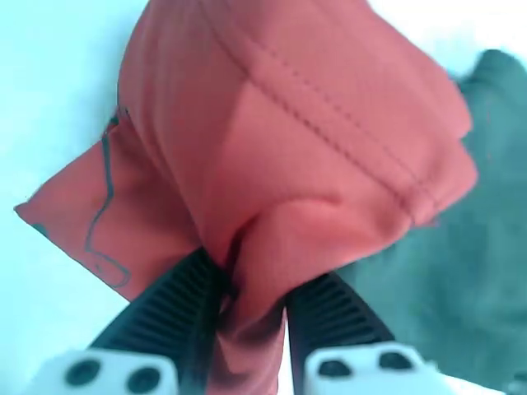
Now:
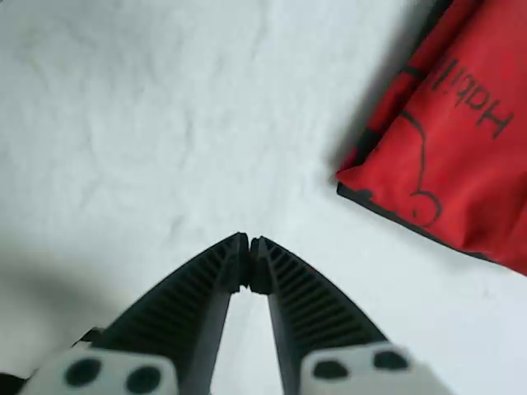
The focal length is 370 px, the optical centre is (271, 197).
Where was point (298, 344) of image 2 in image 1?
on the gripper
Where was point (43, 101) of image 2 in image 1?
out of view
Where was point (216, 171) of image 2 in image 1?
hidden
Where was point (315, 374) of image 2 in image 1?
on the gripper
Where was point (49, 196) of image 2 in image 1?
out of view
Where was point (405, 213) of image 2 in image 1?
hidden
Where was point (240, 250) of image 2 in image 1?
on the gripper
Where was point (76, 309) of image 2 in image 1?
out of view
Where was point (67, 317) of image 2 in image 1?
out of view
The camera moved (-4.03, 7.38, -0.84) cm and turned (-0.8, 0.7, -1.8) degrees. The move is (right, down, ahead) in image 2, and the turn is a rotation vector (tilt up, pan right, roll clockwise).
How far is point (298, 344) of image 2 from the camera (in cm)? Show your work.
Same point in image 1: it moves with the camera, so can't triangulate
Depth: about 8.4 cm
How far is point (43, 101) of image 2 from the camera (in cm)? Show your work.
Same point in image 1: out of view, so can't triangulate
Depth: about 22.3 cm
